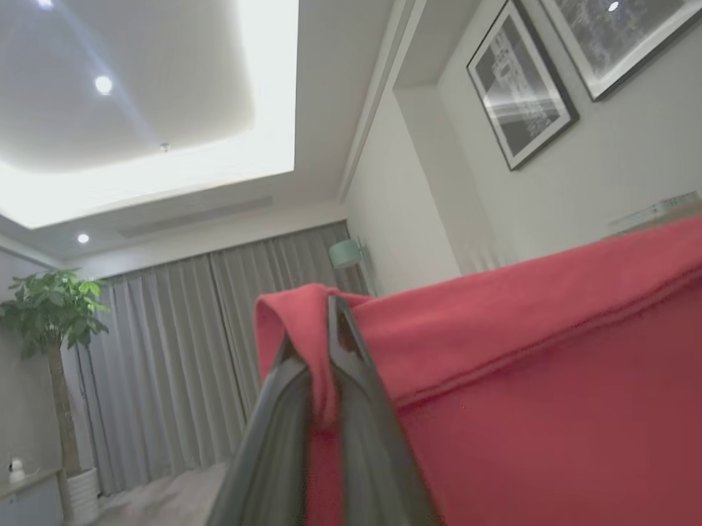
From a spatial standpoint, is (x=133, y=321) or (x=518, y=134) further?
(x=133, y=321)

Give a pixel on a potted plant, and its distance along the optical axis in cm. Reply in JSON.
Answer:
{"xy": [49, 321], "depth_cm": 246.8}

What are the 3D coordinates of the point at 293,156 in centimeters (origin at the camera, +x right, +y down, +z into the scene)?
(-47.6, -87.5, 295.3)

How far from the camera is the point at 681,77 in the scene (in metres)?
1.07

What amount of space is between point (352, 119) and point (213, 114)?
1.00 metres

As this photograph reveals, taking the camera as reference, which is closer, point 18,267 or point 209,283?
point 18,267

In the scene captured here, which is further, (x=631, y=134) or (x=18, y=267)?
(x=18, y=267)

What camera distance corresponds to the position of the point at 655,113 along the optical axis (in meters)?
1.16

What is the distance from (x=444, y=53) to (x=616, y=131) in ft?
3.53

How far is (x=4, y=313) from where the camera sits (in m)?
2.29

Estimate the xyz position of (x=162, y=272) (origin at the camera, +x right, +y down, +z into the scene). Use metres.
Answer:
(-1.931, 0.091, 3.513)

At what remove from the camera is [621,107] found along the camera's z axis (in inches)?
49.42

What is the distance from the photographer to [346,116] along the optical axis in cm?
267.6

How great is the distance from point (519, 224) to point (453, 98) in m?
0.83

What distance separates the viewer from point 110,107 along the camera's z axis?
2.08m

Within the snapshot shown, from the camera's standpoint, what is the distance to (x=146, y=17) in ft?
5.42

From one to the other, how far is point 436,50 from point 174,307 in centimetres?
309.7

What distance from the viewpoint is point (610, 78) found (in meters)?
1.25
